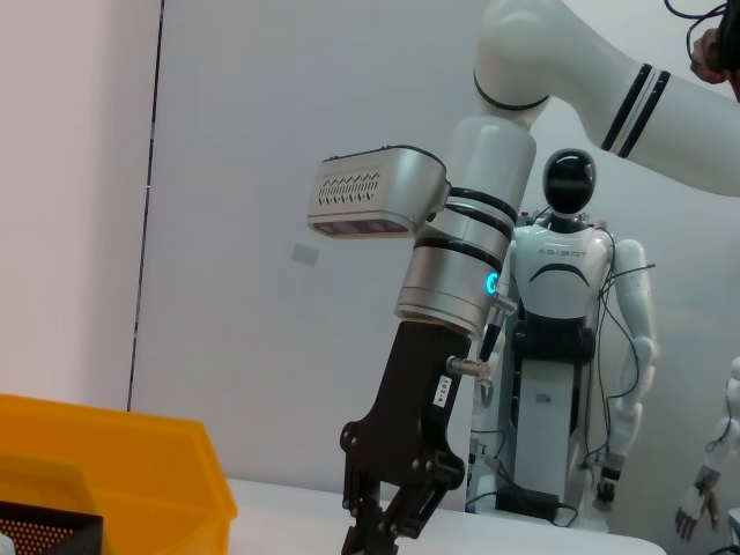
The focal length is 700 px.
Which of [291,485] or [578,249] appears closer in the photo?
[291,485]

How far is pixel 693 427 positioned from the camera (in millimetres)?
2471

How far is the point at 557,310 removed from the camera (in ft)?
7.32

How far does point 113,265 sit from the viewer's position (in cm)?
77.5

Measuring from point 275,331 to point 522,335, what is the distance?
1611 millimetres

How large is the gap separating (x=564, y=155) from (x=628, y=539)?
5.229 feet

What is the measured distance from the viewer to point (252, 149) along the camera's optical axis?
0.80m

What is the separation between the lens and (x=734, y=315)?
244.7cm

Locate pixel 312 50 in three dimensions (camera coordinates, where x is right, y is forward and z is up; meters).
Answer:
(-0.055, 0.793, 0.258)

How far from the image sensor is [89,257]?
73.7 centimetres

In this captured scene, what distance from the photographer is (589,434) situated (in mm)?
2350

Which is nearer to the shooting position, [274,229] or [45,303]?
[45,303]

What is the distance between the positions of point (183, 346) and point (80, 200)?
20.0 centimetres

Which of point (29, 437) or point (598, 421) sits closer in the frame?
point (29, 437)

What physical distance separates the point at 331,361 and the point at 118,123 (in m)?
0.35

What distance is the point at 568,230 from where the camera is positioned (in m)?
2.22

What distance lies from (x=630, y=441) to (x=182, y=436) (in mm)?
1904

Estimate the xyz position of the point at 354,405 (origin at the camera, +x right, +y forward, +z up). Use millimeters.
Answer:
(-9, 780, -138)

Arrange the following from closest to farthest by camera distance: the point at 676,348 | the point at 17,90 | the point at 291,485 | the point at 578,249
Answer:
the point at 17,90 < the point at 291,485 < the point at 578,249 < the point at 676,348

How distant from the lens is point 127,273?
80.3 cm

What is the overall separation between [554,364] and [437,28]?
5.646 feet

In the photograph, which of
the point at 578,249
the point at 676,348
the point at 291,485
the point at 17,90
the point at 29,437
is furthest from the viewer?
the point at 676,348

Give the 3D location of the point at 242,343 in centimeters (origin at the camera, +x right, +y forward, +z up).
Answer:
(-13.6, 80.1, -7.2)
